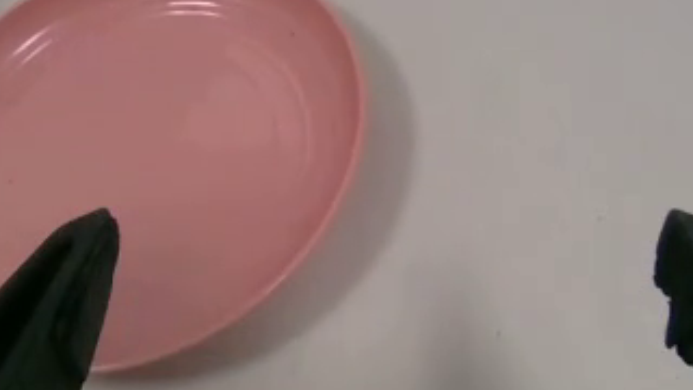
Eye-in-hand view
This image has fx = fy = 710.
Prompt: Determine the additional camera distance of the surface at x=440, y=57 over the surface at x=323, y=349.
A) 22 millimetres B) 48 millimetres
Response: B

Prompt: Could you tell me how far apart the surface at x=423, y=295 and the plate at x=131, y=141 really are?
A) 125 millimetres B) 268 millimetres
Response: A

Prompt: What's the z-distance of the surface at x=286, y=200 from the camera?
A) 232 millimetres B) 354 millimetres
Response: A

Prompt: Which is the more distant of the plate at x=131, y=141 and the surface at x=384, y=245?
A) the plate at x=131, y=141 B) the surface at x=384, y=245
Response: A

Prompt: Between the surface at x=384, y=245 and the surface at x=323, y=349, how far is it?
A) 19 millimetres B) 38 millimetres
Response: B

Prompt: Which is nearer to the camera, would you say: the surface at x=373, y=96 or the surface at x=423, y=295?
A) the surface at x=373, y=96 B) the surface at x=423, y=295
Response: B

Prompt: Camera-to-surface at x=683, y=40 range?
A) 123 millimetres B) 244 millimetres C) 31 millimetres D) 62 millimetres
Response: B

